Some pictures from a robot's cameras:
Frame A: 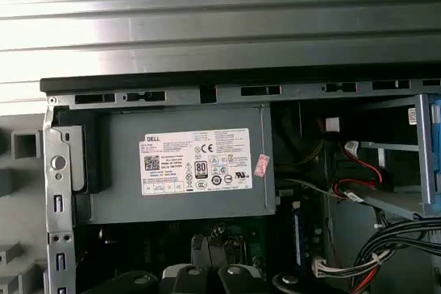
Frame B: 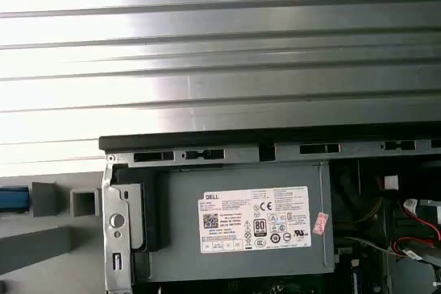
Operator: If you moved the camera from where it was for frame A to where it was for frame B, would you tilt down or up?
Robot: up
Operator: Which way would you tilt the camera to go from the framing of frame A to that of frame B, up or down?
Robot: up
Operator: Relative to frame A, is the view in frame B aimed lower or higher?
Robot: higher
